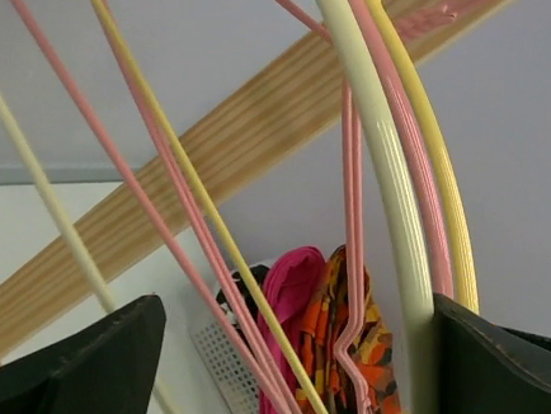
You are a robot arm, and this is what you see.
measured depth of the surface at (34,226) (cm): 64.4
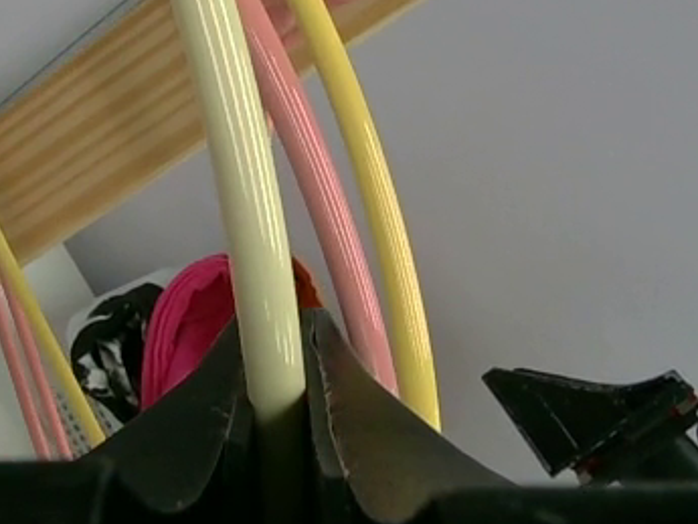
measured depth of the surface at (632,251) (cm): 77.9
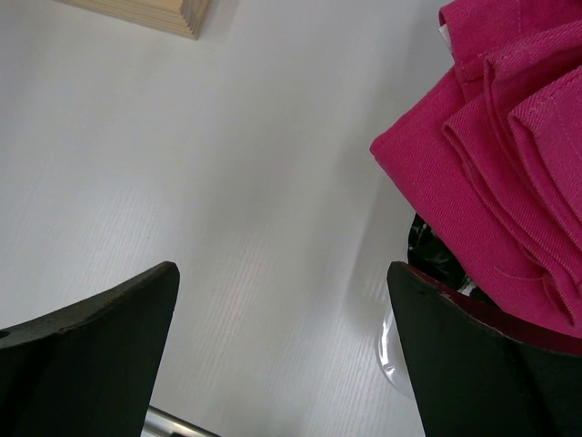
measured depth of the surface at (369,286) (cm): 35.8
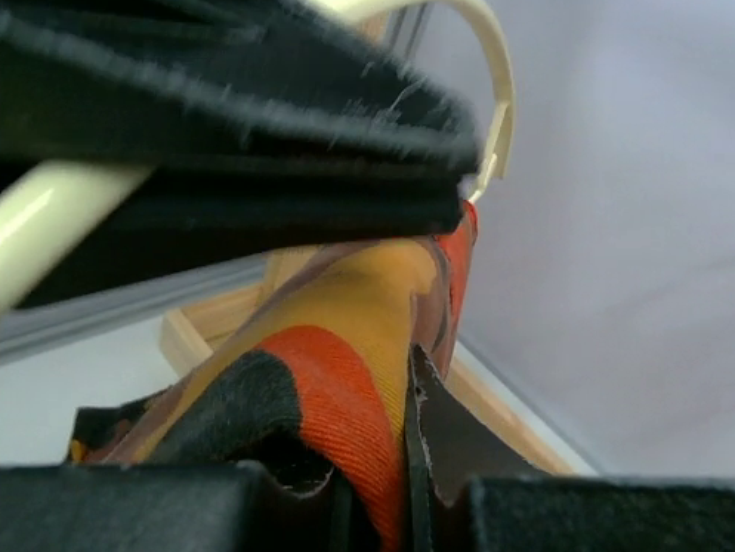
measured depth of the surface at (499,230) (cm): 67.4
